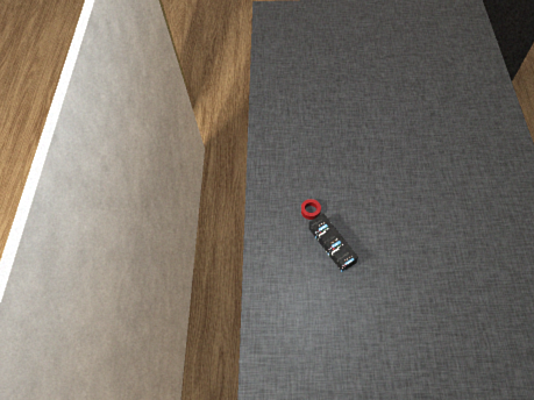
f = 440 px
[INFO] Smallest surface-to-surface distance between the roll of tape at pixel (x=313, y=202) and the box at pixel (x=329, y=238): 0.014 metres
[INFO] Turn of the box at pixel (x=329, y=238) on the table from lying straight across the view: 59 deg
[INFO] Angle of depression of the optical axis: 58 deg
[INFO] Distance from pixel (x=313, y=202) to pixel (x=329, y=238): 0.122 metres
